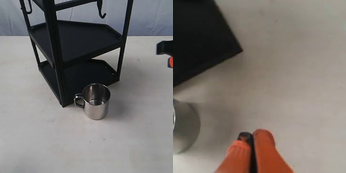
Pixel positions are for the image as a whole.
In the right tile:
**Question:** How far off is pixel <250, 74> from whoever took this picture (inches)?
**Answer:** ~14 in

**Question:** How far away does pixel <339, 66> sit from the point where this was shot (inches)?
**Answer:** ~13 in

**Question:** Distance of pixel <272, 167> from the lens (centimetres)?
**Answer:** ~8 cm

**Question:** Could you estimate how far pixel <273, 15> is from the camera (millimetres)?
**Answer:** ~390 mm

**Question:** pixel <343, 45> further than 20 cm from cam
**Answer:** Yes

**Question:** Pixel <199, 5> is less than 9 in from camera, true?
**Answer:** No

